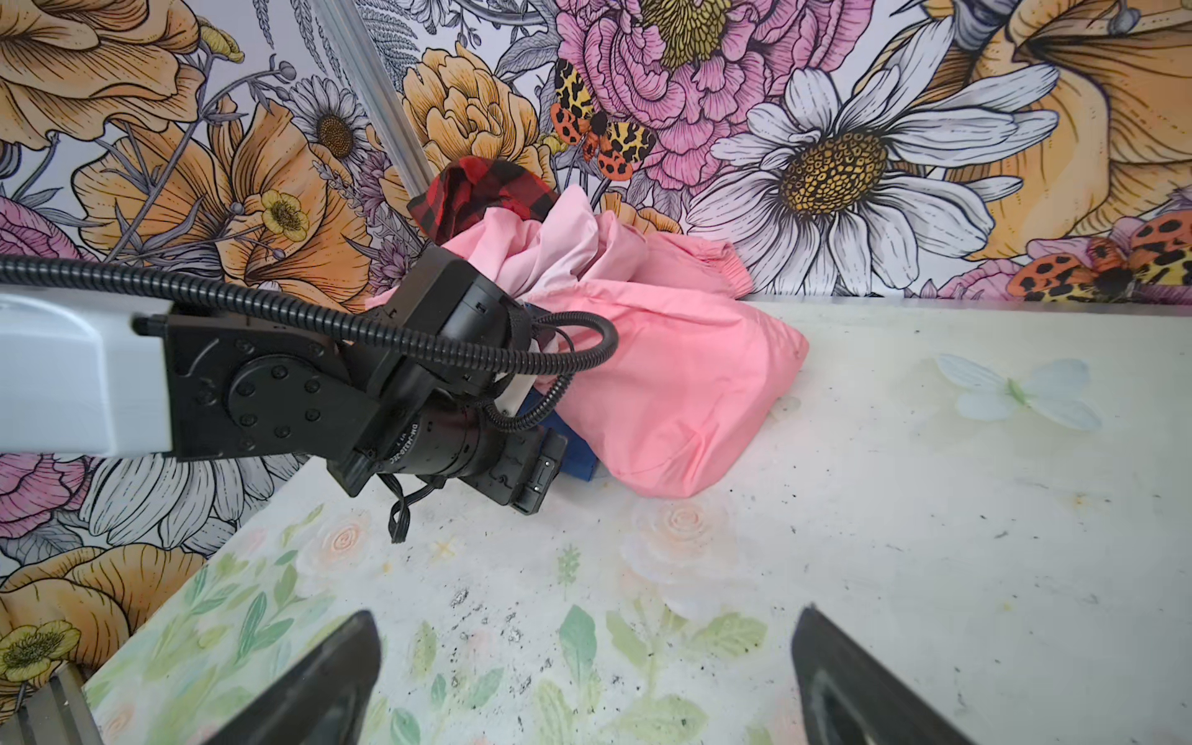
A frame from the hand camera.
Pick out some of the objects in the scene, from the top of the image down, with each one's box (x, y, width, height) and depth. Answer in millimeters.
- red plaid cloth: [409, 156, 149, 89]; 522 mm
- pink cloth: [445, 187, 363, 311]; 382 mm

